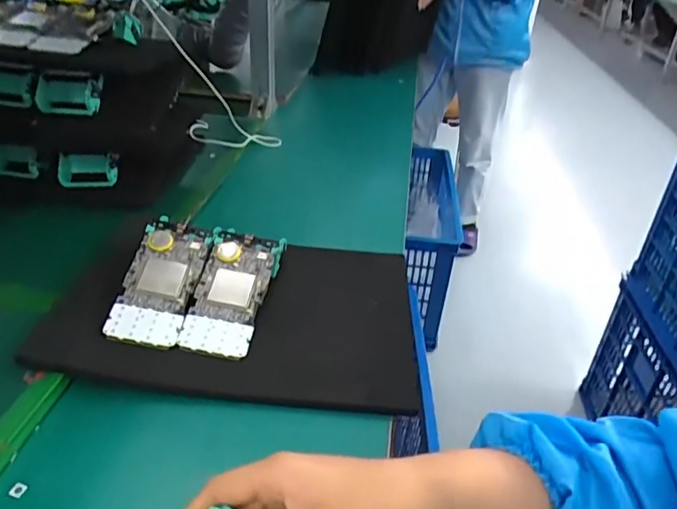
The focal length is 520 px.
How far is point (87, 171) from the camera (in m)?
0.67
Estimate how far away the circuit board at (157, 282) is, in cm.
51.7
